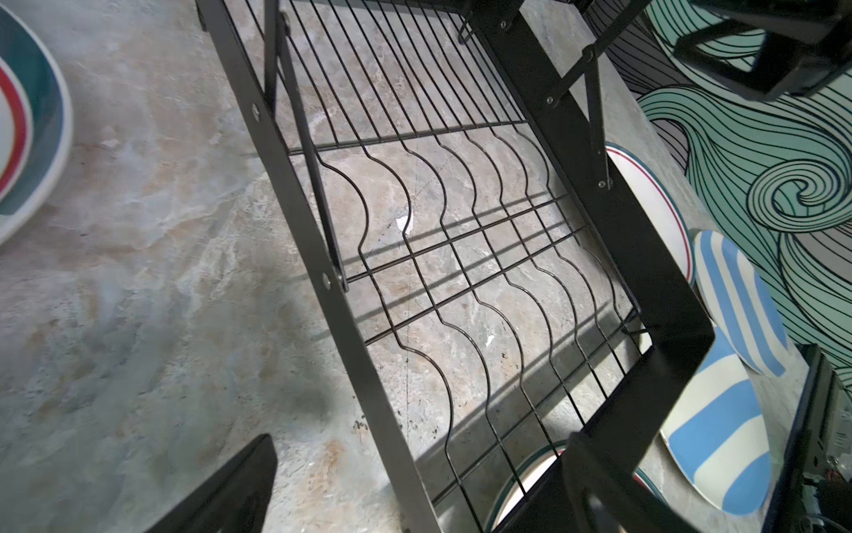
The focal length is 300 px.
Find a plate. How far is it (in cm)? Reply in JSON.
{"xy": [649, 191], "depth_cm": 40.9}
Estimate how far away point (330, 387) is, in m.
0.179
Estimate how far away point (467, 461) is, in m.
0.196
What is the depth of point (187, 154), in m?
0.190
